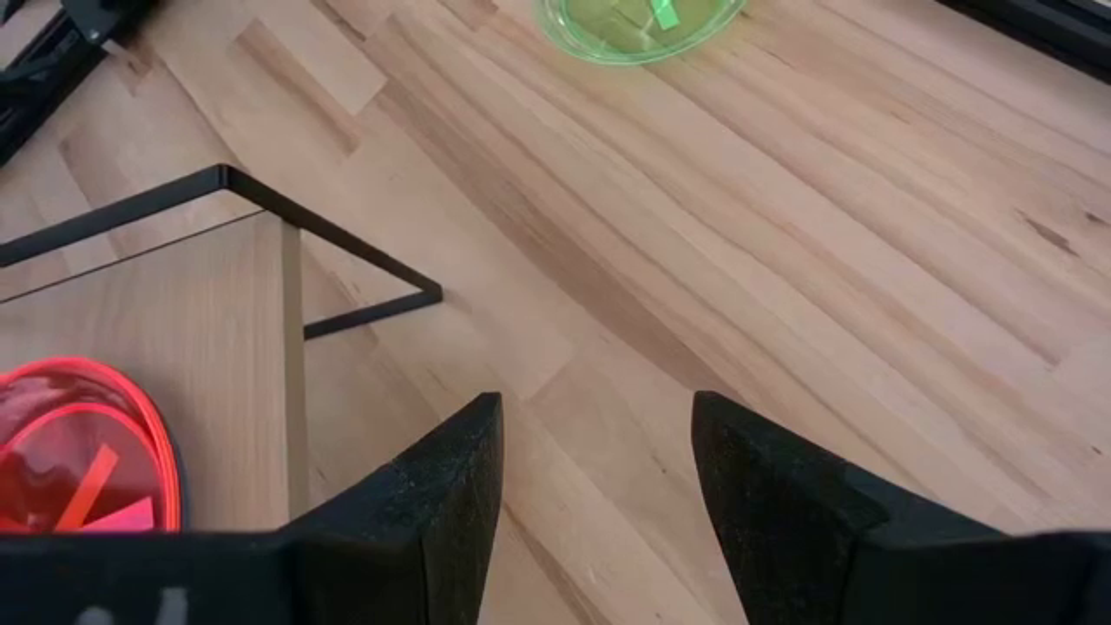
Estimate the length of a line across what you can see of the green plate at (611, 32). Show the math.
Real size ≈ 12.2 cm
Edges: (545, 32), (716, 32)
Apparent size = 716 - 545 = 171 px
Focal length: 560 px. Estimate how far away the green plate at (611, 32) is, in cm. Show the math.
Depth = focal length × real size / apparent size = 560 × 12.2 / 171 = 40.0 cm
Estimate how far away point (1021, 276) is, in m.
0.285
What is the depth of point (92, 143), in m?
0.536
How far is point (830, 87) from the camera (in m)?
0.339
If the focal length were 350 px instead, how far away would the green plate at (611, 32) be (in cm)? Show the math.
Depth = focal length × real size / apparent size = 350 × 12.2 / 171 = 25.0 cm
